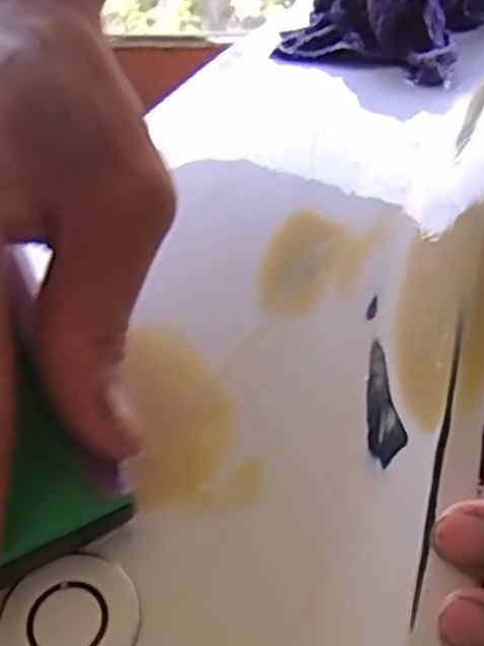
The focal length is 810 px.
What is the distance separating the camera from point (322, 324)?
240mm

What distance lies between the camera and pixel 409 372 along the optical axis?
8.56 inches

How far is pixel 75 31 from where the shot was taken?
19.6 centimetres

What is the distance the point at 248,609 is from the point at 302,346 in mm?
79

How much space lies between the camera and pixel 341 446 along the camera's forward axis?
20.9 cm

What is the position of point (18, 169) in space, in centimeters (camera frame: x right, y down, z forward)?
(-4.6, -3.2, 16.9)

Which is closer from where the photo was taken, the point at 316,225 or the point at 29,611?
the point at 29,611

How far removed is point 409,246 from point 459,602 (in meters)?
0.124

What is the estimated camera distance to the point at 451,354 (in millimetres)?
213

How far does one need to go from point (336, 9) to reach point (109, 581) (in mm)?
330

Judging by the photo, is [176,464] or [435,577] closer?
[435,577]

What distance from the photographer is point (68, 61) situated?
7.43 inches

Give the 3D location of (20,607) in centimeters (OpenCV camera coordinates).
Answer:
(-5.1, 6.5, 18.9)

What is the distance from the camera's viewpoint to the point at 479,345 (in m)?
0.216

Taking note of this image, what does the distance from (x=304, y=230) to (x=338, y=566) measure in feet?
0.406

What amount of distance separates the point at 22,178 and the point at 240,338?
0.088 meters

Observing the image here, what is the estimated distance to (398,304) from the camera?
0.790ft

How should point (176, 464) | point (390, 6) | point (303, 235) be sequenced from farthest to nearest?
point (390, 6)
point (303, 235)
point (176, 464)

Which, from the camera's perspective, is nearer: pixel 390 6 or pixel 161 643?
pixel 161 643

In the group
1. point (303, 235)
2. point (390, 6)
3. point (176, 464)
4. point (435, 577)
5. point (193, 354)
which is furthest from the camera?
point (390, 6)

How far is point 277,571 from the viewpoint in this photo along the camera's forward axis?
0.189 metres

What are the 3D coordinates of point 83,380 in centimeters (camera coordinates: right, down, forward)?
(-3.6, 1.3, 18.5)

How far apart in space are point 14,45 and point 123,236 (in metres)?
0.047
